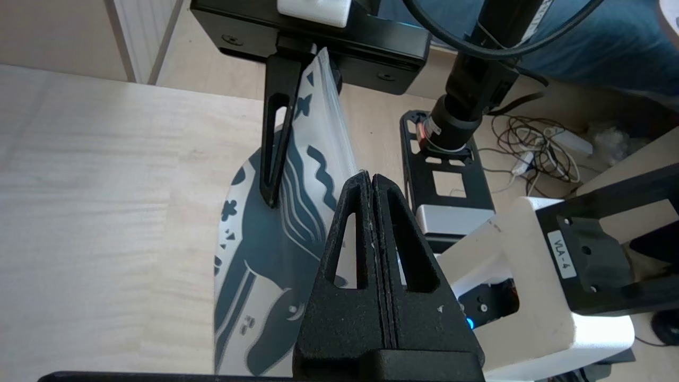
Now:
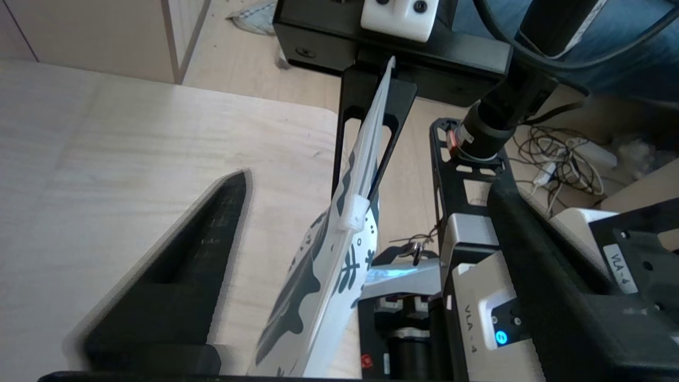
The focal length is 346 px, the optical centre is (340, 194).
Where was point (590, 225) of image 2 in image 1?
[536, 212]
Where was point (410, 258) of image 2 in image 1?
hidden
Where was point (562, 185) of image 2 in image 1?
[539, 174]
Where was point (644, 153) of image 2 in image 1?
[618, 140]
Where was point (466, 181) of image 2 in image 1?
[435, 173]
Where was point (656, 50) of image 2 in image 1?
[627, 40]
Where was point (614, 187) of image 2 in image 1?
[589, 174]
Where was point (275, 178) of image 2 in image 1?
[230, 174]
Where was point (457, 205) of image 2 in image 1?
[425, 196]
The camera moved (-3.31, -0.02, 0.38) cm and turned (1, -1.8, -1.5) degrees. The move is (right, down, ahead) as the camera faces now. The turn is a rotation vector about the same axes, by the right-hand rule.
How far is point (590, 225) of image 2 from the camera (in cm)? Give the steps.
Match in image 1: (536, 212)
Lens distortion: small
With the camera's turn undone = (536, 212) rotated by (-1, 1.8, 1.5) degrees = (550, 224)
Parallax in x = 550 - 590 = -40 px
Pixels from centre = 550 - 340 = 210 px
Depth = (focal length * move right - pixels from centre * move ahead) / parallax = (346 * (-3.31) - 210 * 0.38) / (-40) = (-1145.26 - 79.8) / (-40) = -1225.06 / (-40) = 30.6 cm
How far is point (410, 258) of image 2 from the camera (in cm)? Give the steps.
Match in image 1: hidden, so can't triangulate
Depth ≈ 94.9 cm
